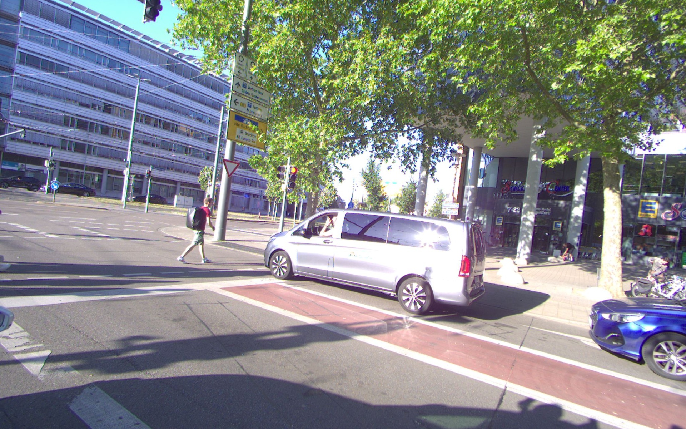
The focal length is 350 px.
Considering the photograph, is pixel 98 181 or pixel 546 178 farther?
pixel 98 181

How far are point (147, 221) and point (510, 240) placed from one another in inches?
1298

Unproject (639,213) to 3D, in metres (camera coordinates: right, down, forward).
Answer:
(26.56, -0.87, 31.78)

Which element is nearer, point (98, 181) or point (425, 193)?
point (425, 193)

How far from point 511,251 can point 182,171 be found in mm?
56785

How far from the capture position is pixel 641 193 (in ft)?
105

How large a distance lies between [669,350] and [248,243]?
13.5 m

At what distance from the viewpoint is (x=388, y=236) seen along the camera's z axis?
7.22 metres

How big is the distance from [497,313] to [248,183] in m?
74.5

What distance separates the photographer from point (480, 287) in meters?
7.16

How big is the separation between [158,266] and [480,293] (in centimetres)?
715

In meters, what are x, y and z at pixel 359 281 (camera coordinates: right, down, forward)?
(0.31, 1.15, 7.43)

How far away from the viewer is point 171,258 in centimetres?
961

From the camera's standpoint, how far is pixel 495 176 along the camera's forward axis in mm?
39950

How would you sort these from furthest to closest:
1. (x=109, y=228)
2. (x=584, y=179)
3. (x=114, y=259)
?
1. (x=584, y=179)
2. (x=109, y=228)
3. (x=114, y=259)

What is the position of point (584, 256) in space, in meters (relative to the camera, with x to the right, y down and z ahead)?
(21.14, 2.73, 31.02)

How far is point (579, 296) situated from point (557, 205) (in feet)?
76.1

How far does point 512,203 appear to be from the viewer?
3435 centimetres

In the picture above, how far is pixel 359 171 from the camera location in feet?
126

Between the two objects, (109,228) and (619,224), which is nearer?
(619,224)

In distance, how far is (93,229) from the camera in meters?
13.7

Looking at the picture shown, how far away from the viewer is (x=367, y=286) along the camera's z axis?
7419 millimetres

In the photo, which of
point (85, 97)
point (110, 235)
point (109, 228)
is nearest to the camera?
point (110, 235)
